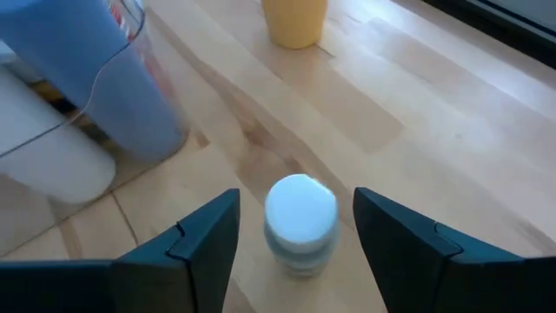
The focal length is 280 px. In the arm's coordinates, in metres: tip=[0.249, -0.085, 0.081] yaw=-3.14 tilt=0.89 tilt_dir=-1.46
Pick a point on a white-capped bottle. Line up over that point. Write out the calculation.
White-capped bottle: at (300, 222)
Where the gripper would land: (304, 202)
Gap right in the picture: about -0.002 m
Gap up in the picture: about -0.010 m
Picture right, in the arm's axes = (cos(yaw), sin(yaw)) = (cos(-3.14), sin(-3.14)) = (-1.000, -0.002)
Picture up, in the arm's axes = (-sin(yaw), cos(yaw)) = (0.002, -1.000)
Move = gap right * picture right + gap up * picture up = -0.002 * (-1.000, -0.002) + (-0.010) * (0.002, -1.000) = (0.002, 0.010) m
Goal = tip + move = (0.249, -0.085) + (0.002, 0.010) = (0.251, -0.075) m
Length of the move = sqrt(0.002^2 + 0.010^2) = 0.010 m
Already lined up (within 0.02 m)? 0.010 < 0.02, so yes
